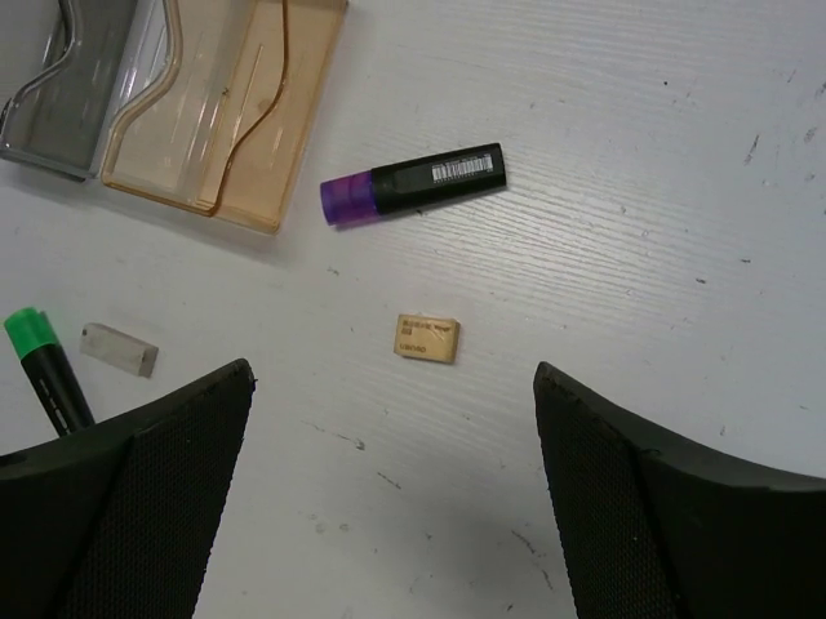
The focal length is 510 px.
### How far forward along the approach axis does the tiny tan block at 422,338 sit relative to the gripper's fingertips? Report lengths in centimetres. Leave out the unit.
8.3

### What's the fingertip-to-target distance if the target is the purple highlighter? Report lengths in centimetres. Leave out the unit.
15.8

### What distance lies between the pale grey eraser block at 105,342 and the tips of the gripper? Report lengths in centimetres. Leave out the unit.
27.3

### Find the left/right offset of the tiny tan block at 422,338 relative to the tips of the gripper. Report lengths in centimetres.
right by 1.1

